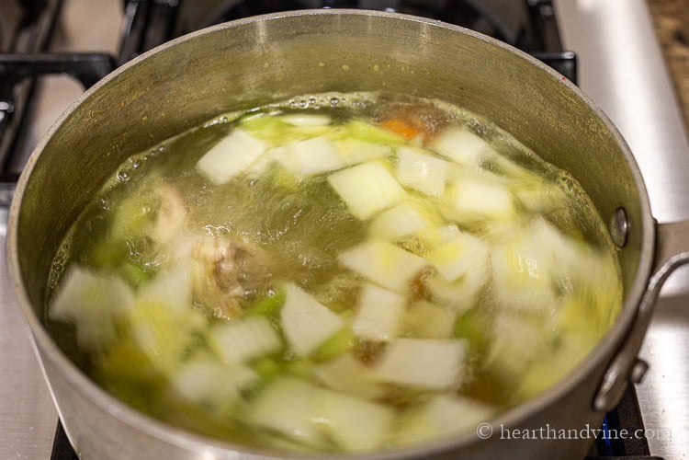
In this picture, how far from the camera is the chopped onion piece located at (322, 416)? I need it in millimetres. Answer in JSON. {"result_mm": 384}
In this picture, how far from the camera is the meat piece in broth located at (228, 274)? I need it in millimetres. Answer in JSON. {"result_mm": 443}
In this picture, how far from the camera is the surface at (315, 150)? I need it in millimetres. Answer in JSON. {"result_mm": 500}
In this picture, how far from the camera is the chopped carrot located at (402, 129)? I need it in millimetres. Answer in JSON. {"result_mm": 509}
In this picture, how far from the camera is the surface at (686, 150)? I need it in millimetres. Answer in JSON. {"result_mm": 566}
